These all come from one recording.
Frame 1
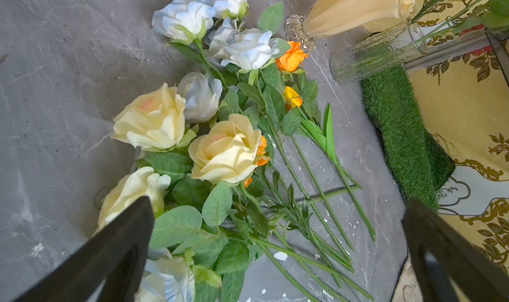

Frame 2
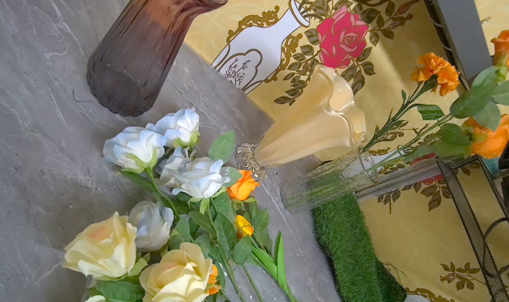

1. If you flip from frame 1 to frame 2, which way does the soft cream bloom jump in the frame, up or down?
down
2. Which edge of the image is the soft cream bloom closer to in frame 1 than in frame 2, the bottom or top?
top
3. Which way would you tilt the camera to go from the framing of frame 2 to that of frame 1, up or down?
down
